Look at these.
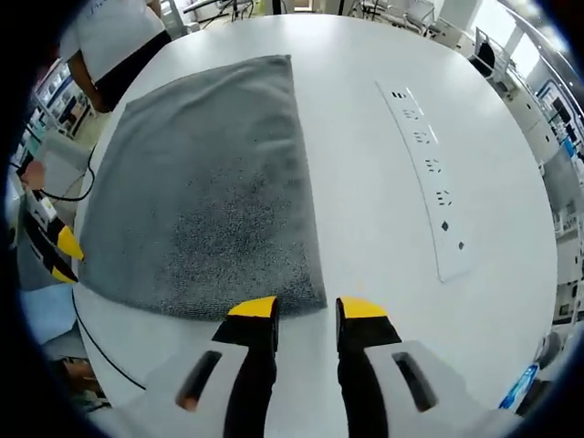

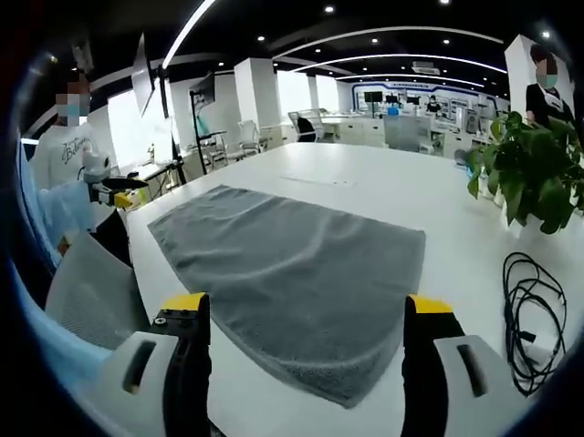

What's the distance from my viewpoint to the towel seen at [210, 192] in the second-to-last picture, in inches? Its depth is about 6.8 inches.
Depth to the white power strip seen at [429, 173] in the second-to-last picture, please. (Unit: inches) It's roughly 7.2 inches from the lens.
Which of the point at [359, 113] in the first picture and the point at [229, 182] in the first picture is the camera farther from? It would be the point at [359, 113] in the first picture.
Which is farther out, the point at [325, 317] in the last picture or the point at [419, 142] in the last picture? The point at [419, 142] in the last picture.
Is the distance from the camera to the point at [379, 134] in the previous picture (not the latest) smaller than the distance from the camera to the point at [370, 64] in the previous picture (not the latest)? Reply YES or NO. YES
